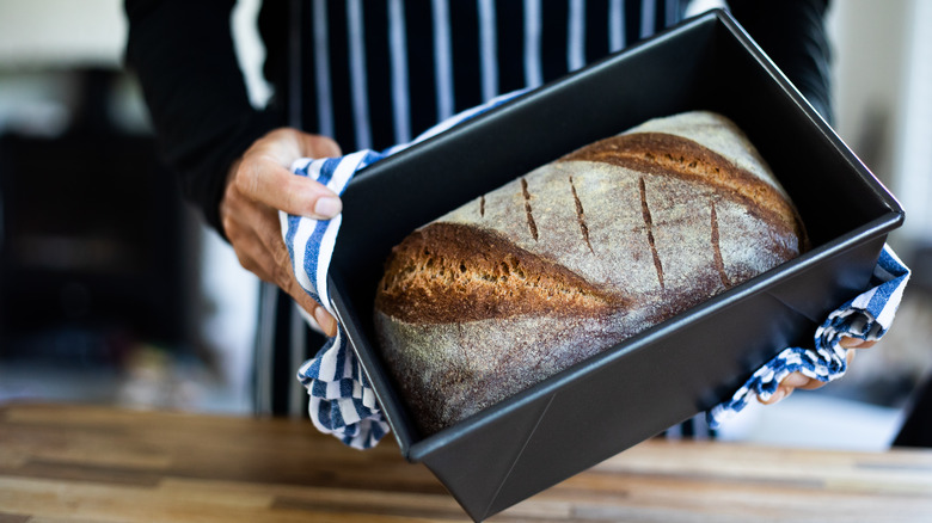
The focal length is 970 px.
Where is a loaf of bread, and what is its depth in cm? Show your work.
Position in the image: (578, 262)
Opposite edges: (385, 355), (768, 168)
Apparent size = sqrt((768 - 385)^2 + (355 - 168)^2) = 426 px
Actual size: about 25.0 cm
Distance from the camera = focal length * actual size / apparent size = 970 * 25.0 / 426 = 56.9 cm
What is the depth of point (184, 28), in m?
0.837
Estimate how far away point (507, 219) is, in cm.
58.9
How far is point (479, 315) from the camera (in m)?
0.560
